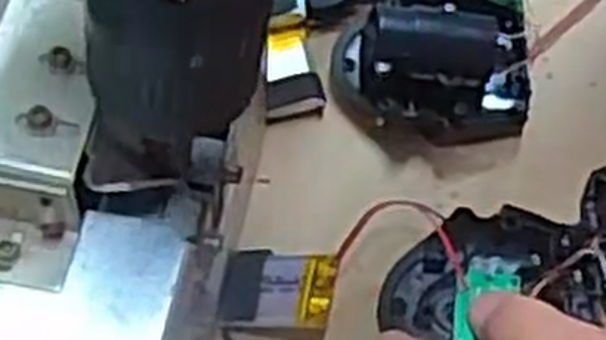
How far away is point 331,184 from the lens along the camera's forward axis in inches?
13.72

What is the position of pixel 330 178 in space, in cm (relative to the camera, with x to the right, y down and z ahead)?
(0.8, 0.2, 34.9)

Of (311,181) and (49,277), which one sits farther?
(311,181)

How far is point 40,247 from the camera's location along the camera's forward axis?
0.244 meters

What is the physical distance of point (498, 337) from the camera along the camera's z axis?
29.7cm

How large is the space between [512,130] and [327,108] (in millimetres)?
57

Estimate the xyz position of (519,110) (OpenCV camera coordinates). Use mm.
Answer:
(66, -18, 347)

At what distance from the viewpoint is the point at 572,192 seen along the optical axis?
1.136ft

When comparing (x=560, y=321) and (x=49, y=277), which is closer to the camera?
(x=49, y=277)

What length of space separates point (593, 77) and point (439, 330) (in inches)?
4.17

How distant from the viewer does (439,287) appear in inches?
12.63

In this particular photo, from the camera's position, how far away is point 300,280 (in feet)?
1.012

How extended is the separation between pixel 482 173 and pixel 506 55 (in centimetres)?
3.9

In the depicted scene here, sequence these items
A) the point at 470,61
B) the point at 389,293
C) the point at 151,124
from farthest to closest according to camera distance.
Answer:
the point at 470,61
the point at 389,293
the point at 151,124

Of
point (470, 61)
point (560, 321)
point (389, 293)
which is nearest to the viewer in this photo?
point (560, 321)

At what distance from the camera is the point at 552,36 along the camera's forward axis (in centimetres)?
36.8

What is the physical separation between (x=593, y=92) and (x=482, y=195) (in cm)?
5.6

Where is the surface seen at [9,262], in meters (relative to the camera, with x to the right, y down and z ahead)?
(-0.060, 0.019, 0.242)

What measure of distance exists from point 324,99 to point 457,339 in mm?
85

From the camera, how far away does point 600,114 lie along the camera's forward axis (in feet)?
1.189

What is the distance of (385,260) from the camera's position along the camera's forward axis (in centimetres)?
32.8
